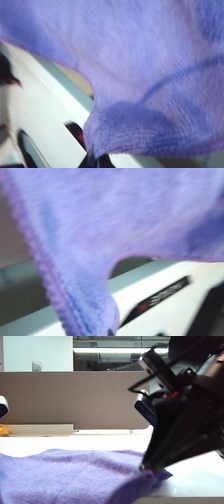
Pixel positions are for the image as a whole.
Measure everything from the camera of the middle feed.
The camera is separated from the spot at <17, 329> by 18 cm.
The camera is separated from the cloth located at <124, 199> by 18 cm.
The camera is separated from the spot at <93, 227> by 18 cm.
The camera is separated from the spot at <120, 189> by 17 cm.
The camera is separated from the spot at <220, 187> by 24 cm.
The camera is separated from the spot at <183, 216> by 23 cm.
